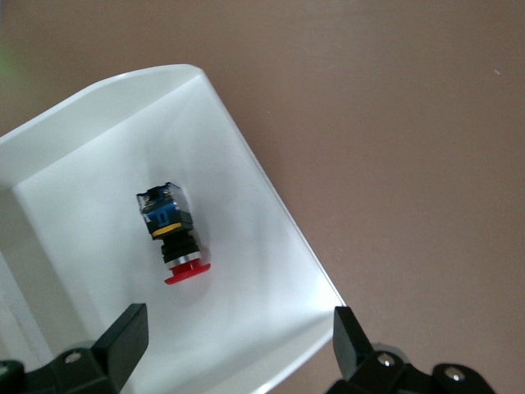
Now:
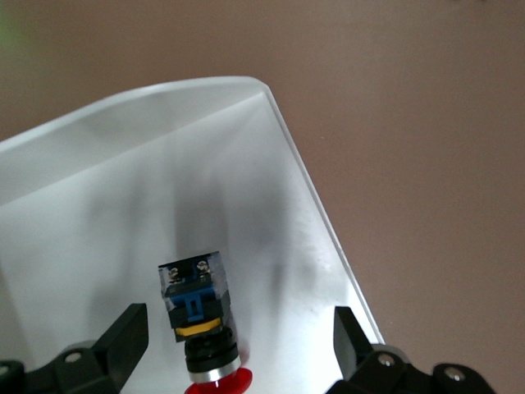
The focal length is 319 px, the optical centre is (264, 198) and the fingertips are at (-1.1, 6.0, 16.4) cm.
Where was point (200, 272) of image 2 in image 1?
[164, 195]
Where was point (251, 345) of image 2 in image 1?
[210, 248]
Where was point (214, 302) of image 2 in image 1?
[174, 212]
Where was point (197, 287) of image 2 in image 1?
[163, 204]
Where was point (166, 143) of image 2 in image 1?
[132, 122]
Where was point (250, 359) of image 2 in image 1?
[211, 259]
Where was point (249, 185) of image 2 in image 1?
[198, 141]
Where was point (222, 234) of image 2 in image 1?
[182, 175]
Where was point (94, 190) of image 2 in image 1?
[86, 162]
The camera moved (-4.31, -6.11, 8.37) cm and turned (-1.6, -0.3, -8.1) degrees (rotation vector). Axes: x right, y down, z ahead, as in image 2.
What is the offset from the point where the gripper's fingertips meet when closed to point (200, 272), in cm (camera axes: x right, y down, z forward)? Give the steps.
In image 1: (164, 195)
Lens distortion: small
Without the rotation = (164, 195) rotated by (1.6, 0.3, 8.1) degrees = (168, 172)
Parallax in y = 172 - 272 = -100 px
Pixels from centre = 172 - 198 = -26 px
Depth = (focal length * move down - pixels from centre * move ahead) / parallax = (319 * (-6.11) - (-26) * 8.37) / (-100) = (-1949.09 - (-217.62)) / (-100) = -1731.47 / (-100) = 17.3 cm
Right of the camera = (x - centre x) * depth / focal length = (200 - 264) * 17.3 / 319 = -3.5 cm
Down from the camera = (y - centre y) * depth / focal length = (272 - 198) * 17.3 / 319 = 4.0 cm
Offset = (right, down, depth) - fingertips = (-3.5, 4.0, 17.3) - (-1.1, 6.0, 16.4) = (-2.4, -2.0, 0.9) cm
Between the fingers? no
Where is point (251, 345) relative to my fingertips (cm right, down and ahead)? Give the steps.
In image 1: (210, 248)
Lens distortion: small
Without the rotation = (210, 248) rotated by (1.6, 0.3, 8.1) degrees = (206, 231)
Parallax in y = 231 - 345 = -114 px
Pixels from centre = 231 - 198 = 33 px
Depth = (focal length * move down - pixels from centre * move ahead) / parallax = (319 * (-6.11) - 33 * 8.37) / (-114) = (-1949.09 - 276.21) / (-114) = -2225.3 / (-114) = 19.5 cm
Right of the camera = (x - centre x) * depth / focal length = (251 - 264) * 19.5 / 319 = -0.8 cm
Down from the camera = (y - centre y) * depth / focal length = (345 - 198) * 19.5 / 319 = 9.0 cm
Offset = (right, down, depth) - fingertips = (-0.8, 9.0, 19.5) - (-1.1, 6.0, 16.4) = (0.3, 3.0, 3.1) cm
Between the fingers? no
